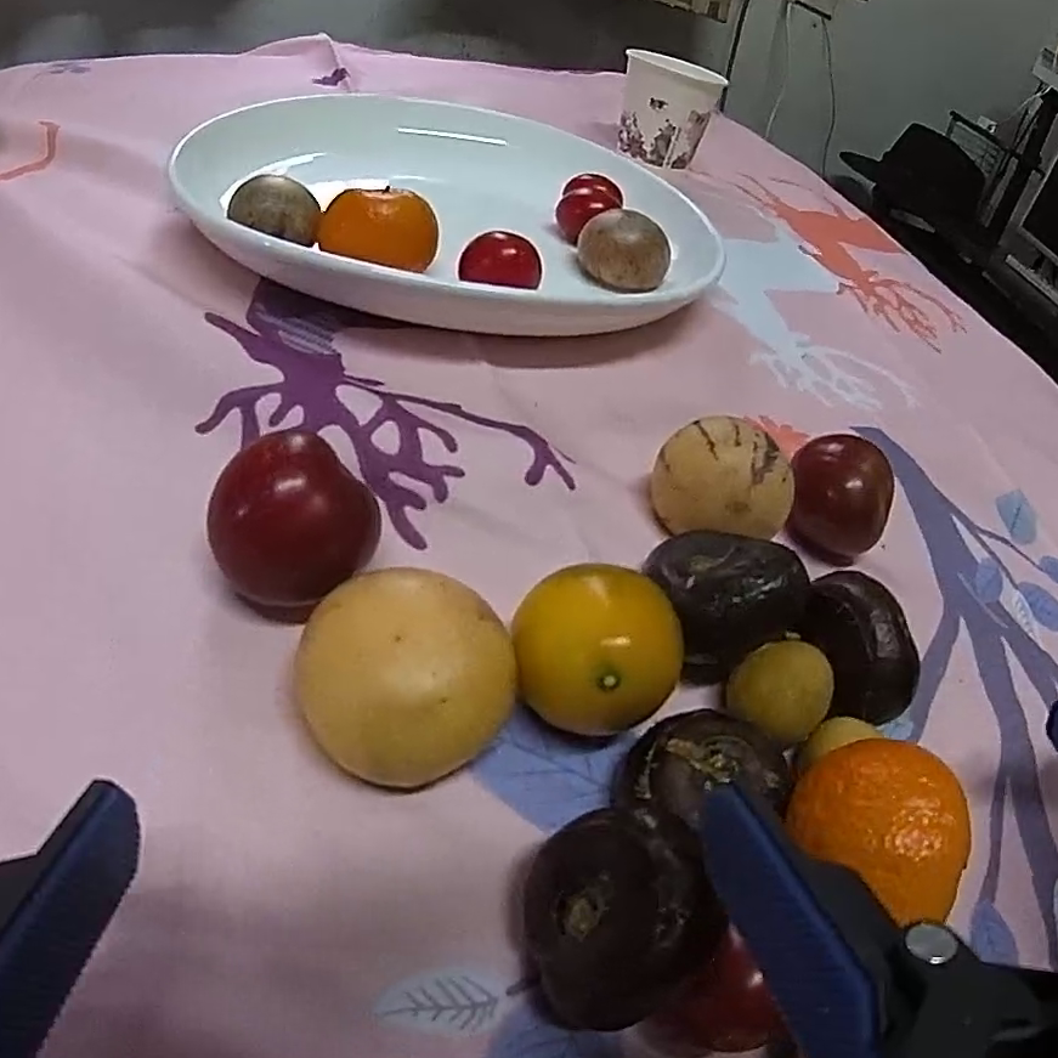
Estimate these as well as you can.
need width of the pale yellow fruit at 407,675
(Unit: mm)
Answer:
44 mm
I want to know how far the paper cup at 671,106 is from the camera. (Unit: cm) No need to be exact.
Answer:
40 cm
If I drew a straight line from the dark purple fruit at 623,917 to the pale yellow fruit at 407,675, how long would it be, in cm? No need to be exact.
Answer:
6 cm
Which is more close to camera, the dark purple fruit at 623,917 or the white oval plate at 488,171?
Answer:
the dark purple fruit
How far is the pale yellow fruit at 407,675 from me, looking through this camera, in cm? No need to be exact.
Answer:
14 cm
